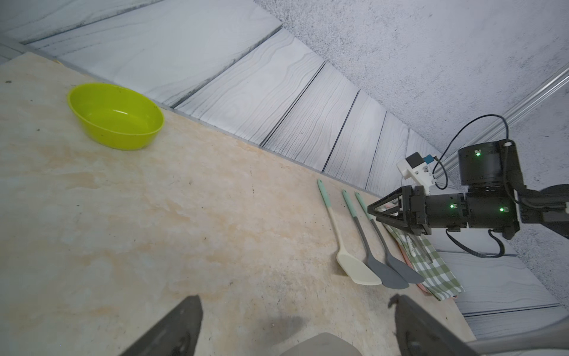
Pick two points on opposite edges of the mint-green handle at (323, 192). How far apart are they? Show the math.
Real span ≈ 9.1 cm
Opposite edges: (318, 179), (329, 207)
Span in the image = √((329 − 318)² + (207 − 179)²) = 30 px
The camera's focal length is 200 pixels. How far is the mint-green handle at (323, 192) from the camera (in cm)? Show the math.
Depth = focal length × real span ÷ span in the image = 200 × 9.1 ÷ 30 = 60.7 cm
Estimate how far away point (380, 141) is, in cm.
65.1
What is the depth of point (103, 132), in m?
0.28
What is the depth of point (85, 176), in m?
0.27
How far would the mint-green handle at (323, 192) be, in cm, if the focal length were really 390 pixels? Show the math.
Depth = focal length × real span ÷ span in the image = 390 × 9.1 ÷ 30 = 118.3 cm
